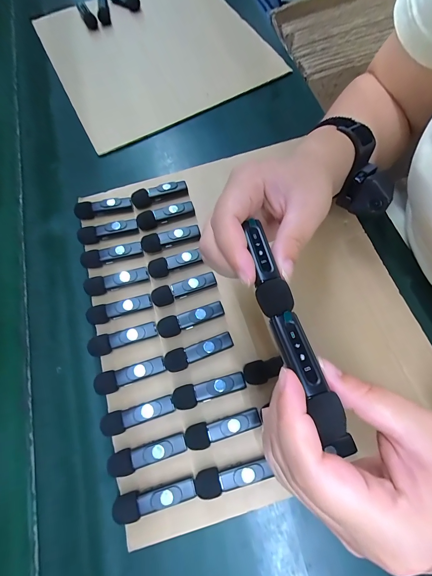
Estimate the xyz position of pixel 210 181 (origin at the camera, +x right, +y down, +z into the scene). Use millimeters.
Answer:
(-6, -136, 365)

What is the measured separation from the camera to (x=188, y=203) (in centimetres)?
32.1

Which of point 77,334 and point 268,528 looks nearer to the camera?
point 268,528

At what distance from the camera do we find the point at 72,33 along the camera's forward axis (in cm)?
47.2

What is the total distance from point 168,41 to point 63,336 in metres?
0.627

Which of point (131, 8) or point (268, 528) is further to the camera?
point (131, 8)

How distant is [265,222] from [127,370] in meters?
0.175

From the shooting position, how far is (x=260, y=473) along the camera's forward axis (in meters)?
0.223

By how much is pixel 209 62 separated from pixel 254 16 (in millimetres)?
141

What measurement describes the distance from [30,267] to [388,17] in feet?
2.520

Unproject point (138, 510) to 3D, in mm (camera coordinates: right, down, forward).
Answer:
(-60, 172, 220)

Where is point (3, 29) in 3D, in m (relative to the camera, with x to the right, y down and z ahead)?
(-0.464, -0.564, 0.623)

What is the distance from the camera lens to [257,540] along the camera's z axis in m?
0.222

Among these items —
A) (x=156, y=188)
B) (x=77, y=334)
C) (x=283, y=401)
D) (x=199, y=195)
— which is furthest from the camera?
(x=199, y=195)

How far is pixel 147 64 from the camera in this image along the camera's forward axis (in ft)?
1.971

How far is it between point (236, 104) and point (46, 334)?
1.232ft

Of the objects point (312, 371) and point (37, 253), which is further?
point (37, 253)

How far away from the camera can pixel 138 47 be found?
1.772 feet

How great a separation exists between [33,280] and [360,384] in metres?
0.341

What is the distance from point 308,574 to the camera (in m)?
0.213

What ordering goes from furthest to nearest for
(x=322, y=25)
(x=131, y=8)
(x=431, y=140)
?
(x=322, y=25) > (x=131, y=8) > (x=431, y=140)

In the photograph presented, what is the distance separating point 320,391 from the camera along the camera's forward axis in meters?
0.141

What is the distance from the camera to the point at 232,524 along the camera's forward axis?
0.224m
